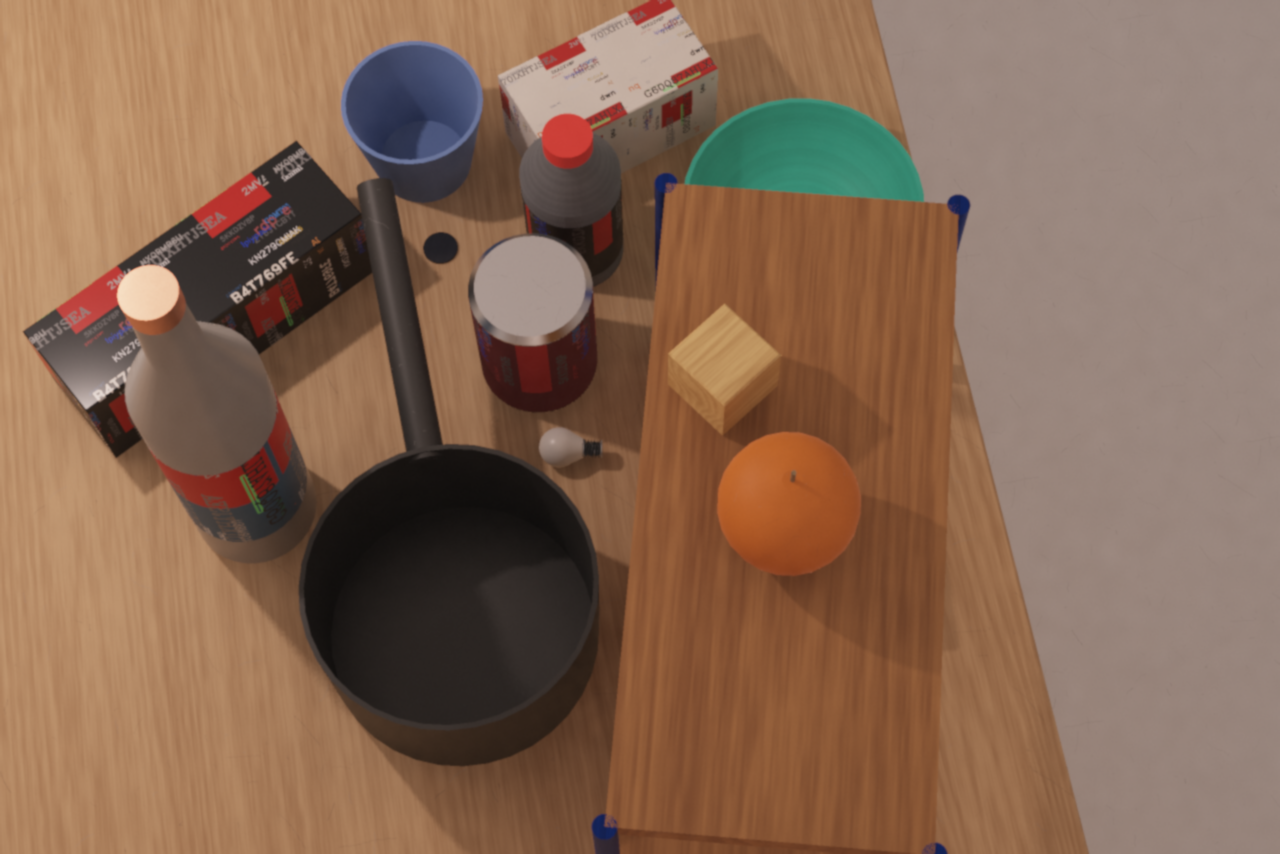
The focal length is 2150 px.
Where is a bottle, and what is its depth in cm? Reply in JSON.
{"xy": [575, 192], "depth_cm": 128.4}
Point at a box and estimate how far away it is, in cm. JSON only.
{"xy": [224, 277], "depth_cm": 130.6}
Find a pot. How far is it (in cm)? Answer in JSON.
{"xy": [447, 569], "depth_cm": 131.1}
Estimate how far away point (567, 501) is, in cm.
123.0
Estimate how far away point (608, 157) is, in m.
1.297
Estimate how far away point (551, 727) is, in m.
1.265
